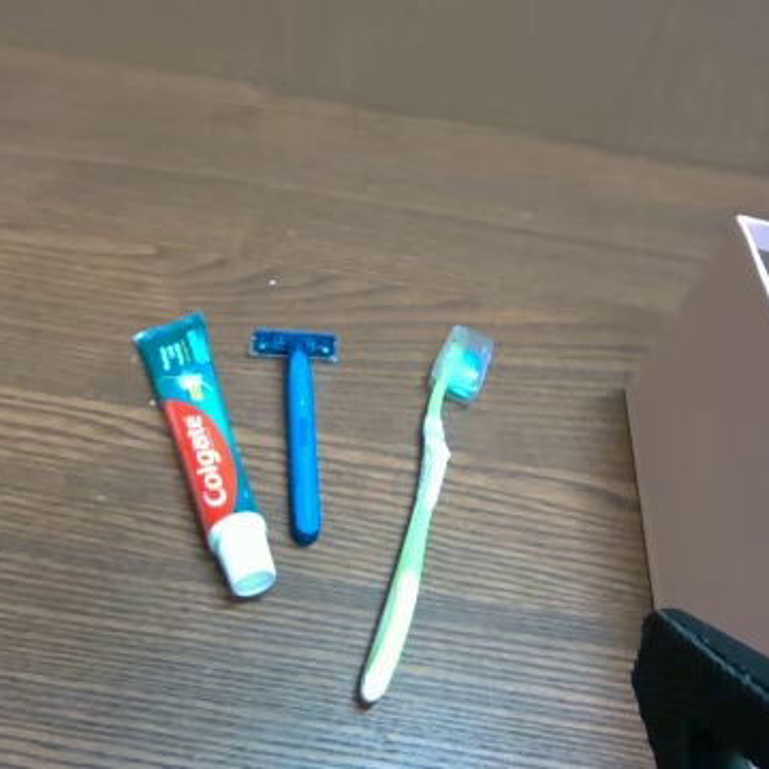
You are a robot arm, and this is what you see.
If someone blew on the toothpaste tube from the side facing away from the middle of the photo, which way would it drift in the image, right or left? Answer: right
If the robot shifts sideways to the camera's right, does it go toward or away from the toothpaste tube? Answer: away from
